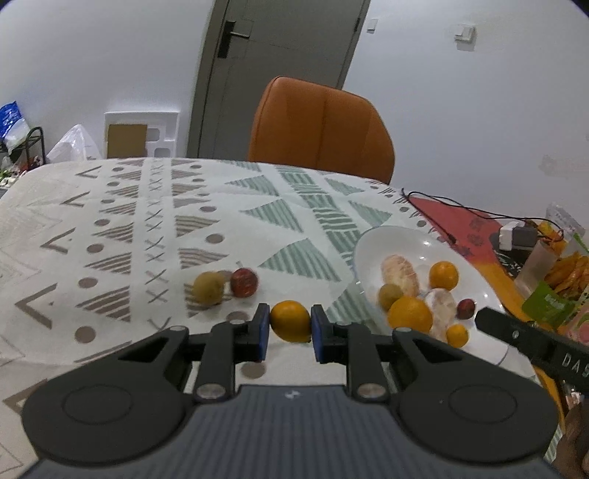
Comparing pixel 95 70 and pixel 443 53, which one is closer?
pixel 443 53

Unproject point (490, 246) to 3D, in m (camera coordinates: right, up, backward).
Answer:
(0.453, -0.001, -0.505)

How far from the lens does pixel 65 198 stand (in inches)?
10.27

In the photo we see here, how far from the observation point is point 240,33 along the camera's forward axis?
1.16 m

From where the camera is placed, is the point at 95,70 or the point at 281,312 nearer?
the point at 281,312

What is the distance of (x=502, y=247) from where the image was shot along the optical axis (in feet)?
1.65

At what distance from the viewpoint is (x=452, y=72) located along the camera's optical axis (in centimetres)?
79.8

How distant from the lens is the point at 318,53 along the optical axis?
1356mm

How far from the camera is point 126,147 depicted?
1.30 meters

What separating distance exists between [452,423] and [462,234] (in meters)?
0.57

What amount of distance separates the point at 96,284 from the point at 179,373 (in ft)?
0.55

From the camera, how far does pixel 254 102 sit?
1.46 meters

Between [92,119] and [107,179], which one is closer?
[107,179]

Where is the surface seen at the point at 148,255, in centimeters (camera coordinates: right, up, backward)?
(-13.2, -0.9, -22.9)

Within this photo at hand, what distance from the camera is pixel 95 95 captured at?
1077mm

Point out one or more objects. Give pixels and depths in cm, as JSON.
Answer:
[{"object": "plate", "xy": [371, 243], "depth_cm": 29.4}, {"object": "glossy orange", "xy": [289, 321], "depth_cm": 13.5}]

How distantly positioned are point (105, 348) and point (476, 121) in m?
1.14

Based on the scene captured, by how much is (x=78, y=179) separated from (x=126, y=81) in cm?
130.7
